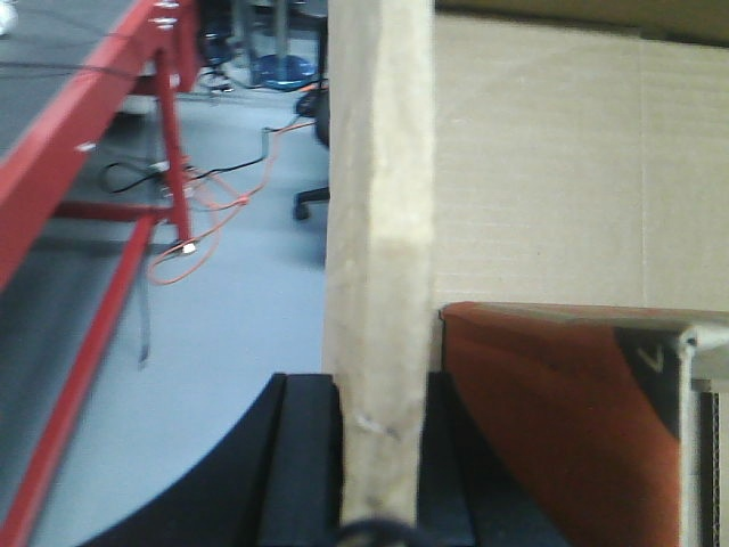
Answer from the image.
Guess how far the surface at (391,115) is from the lens. Give it in cm. Return JSON.
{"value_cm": 8.5}
What's the distance from my viewpoint to the surface at (500,60), in cm? Return JSON.
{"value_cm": 28.7}
Kindly provide the distance between the surface at (391,115) and the surface at (340,250). Give it in cm. Return JSON.
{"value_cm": 4.3}
depth of the surface at (227,219)
Give it in cm. Return JSON.
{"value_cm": 158.0}
what depth is the surface at (340,250) at
Give it in cm. Return JSON.
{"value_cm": 12.2}
Need depth of the surface at (65,497) from the camera. Give it in cm. Return JSON.
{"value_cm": 107.8}
How far is the surface at (218,278) to the surface at (500,60), in cm? Return JSON.
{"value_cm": 123.2}
